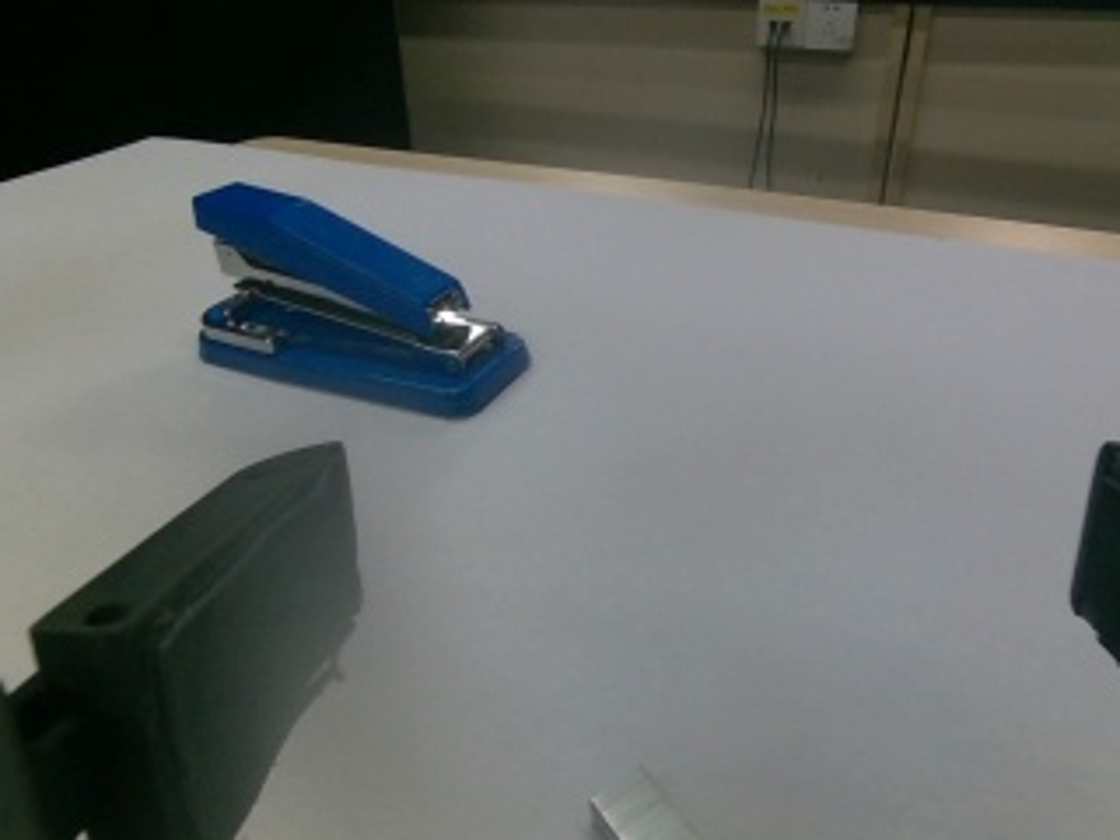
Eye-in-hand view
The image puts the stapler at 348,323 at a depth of 283 millimeters.
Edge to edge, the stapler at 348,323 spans 58 millimeters.
